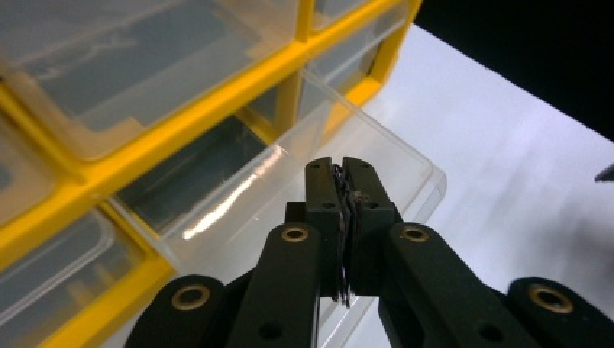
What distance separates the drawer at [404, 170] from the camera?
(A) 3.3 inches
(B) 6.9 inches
B

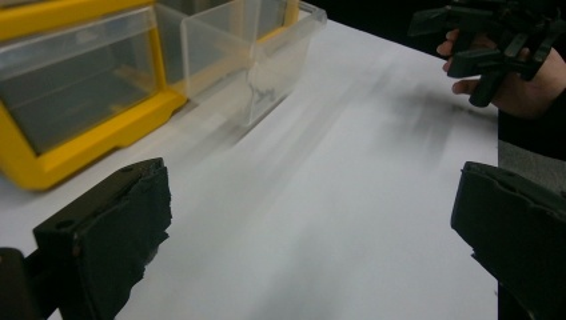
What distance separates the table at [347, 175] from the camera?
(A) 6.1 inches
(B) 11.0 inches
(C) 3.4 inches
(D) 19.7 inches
B

